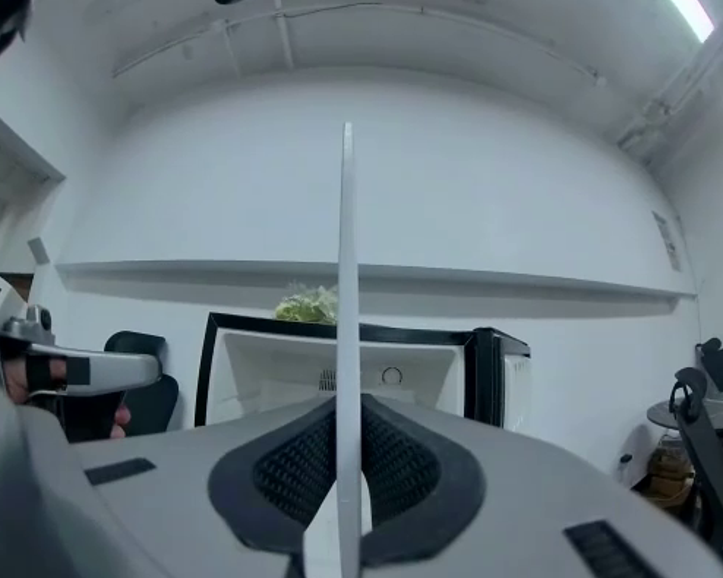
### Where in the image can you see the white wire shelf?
I can't find the white wire shelf in this picture.

